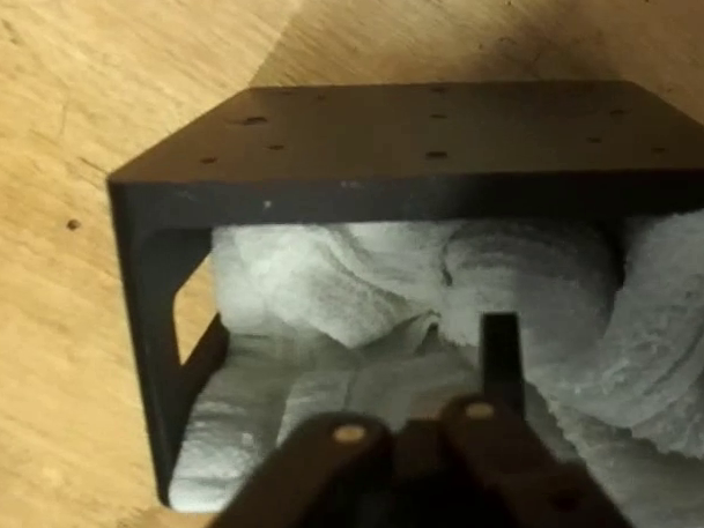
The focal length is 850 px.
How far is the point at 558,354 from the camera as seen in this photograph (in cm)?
17.8

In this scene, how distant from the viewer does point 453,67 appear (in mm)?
293

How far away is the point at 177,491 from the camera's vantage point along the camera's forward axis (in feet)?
0.646

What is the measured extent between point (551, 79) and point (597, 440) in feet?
0.498

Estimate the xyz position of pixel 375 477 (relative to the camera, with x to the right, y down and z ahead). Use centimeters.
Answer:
(0.3, 2.8, 11.3)

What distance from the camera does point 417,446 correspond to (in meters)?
0.124

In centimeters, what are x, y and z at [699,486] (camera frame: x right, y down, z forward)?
(7.2, 4.7, 16.8)

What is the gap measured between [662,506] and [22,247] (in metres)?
0.251

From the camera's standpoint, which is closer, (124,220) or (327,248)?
(124,220)

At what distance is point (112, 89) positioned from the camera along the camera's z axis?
0.309m

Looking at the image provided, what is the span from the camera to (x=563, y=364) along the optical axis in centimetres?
17.6

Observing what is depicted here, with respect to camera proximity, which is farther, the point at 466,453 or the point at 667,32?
the point at 667,32

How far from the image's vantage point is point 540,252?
19.0cm

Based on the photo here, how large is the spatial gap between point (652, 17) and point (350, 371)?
163 mm

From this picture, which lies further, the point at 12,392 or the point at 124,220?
the point at 12,392

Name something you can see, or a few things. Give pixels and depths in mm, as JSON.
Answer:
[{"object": "box", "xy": [438, 135], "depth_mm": 207}, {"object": "towel", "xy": [628, 391], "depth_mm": 168}]

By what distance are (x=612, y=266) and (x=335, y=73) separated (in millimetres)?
143

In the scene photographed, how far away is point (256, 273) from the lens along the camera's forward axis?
0.222 meters
